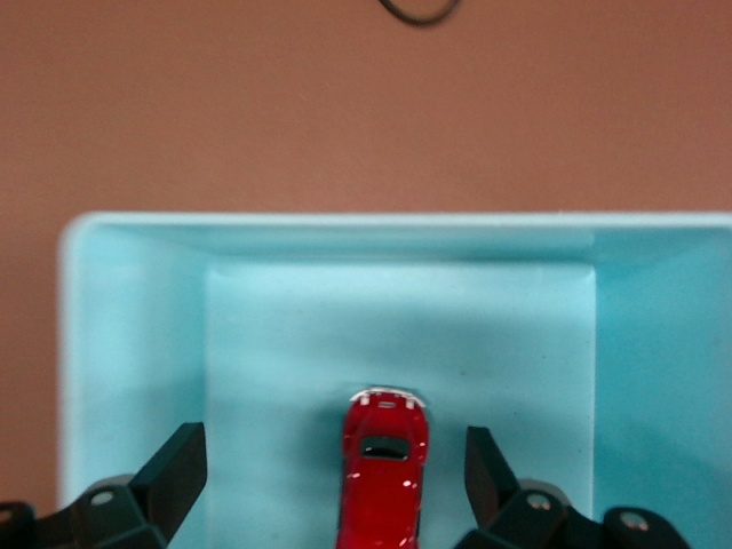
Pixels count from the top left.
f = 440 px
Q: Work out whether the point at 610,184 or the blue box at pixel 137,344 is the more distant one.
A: point at 610,184
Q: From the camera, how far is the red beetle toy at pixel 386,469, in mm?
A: 214
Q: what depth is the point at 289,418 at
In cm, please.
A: 25.2
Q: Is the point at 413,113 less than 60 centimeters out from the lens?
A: yes
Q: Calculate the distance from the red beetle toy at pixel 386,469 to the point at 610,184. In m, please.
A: 0.194
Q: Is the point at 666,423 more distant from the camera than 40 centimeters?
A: no
